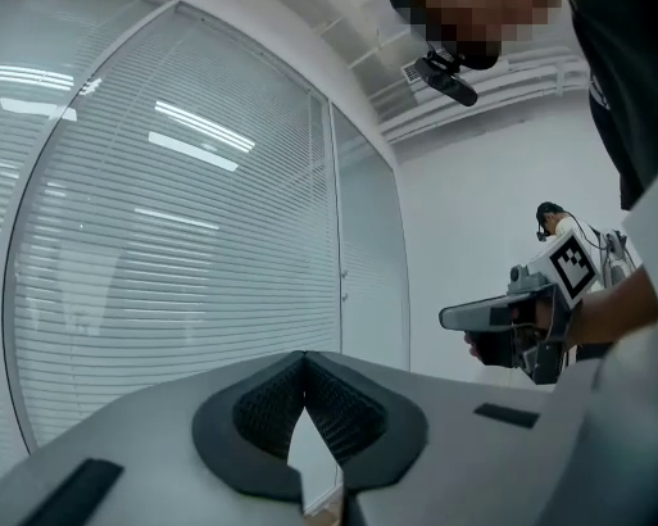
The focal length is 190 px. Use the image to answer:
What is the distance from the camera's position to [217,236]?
51.1cm

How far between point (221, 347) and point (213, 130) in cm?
71.4

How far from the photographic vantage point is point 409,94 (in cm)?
165.2

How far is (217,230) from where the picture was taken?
513 mm

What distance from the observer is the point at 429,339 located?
5.720 ft

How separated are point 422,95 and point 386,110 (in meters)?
0.596

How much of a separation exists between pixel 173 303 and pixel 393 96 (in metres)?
2.838

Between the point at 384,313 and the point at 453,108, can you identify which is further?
the point at 453,108

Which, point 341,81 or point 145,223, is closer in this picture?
point 145,223

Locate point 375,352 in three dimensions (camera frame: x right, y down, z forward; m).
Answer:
(0.301, 0.566, 1.179)

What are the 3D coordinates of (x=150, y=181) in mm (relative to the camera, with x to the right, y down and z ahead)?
(-467, -217, 363)

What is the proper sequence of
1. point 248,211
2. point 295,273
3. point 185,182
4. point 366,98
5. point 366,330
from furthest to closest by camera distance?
point 366,98 → point 366,330 → point 295,273 → point 248,211 → point 185,182

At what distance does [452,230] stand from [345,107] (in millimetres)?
1504

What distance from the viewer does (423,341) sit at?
69.28 inches

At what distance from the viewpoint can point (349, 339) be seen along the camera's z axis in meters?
0.972

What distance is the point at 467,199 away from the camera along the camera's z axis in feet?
5.672

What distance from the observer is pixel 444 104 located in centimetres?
151.0

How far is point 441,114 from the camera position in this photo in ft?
5.258

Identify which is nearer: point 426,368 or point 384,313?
point 384,313

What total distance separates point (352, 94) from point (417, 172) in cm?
111.4

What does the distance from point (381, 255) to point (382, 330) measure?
52.0 centimetres

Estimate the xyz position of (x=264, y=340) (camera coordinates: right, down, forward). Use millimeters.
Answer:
(-209, 262, 600)

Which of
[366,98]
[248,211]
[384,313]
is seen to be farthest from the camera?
[366,98]
